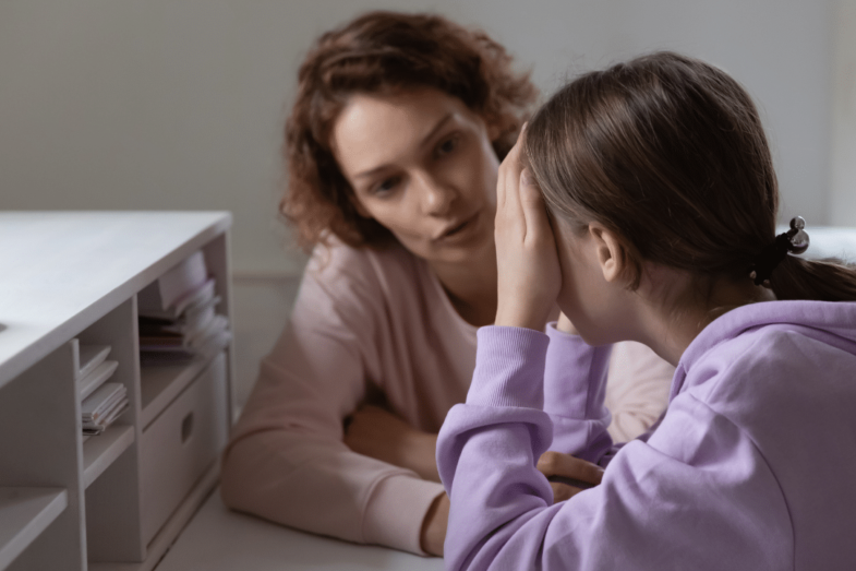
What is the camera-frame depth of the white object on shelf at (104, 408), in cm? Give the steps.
Opposite edges: (82, 428), (126, 389)
Physical span parallel to the image plane ≈ 6.0 cm
Span in pixels = √((126 − 82)² + (428 − 389)²) = 59 px
Focal length ≈ 960 px
Distance = focal length × physical span / span in pixels = 960 × 6.0 / 59 = 97.6 cm
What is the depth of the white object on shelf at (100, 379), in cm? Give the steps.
Opposite edges: (78, 394), (118, 361)
Physical span parallel to the image plane ≈ 5.2 cm
Span in pixels = √((118 − 78)² + (394 − 361)²) = 52 px
Distance = focal length × physical span / span in pixels = 960 × 5.2 / 52 = 96.0 cm
